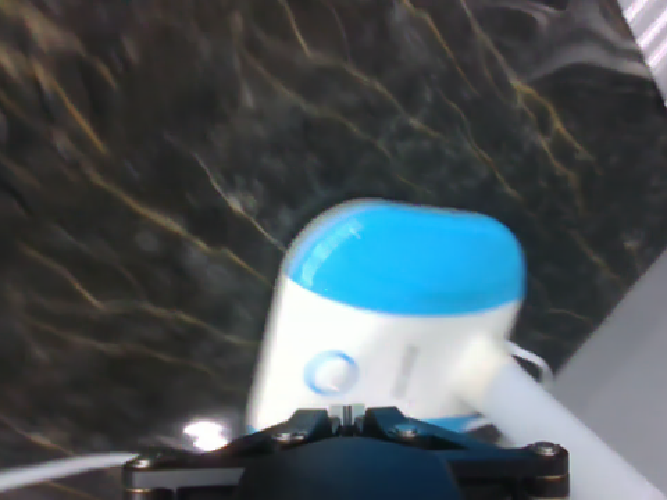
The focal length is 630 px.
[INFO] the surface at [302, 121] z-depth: 29.3cm
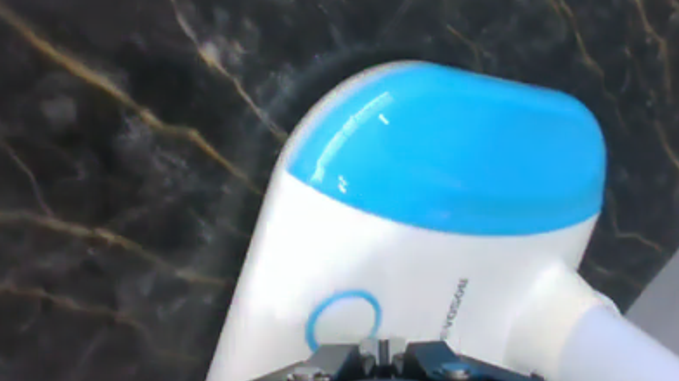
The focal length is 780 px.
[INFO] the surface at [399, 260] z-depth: 26.3cm
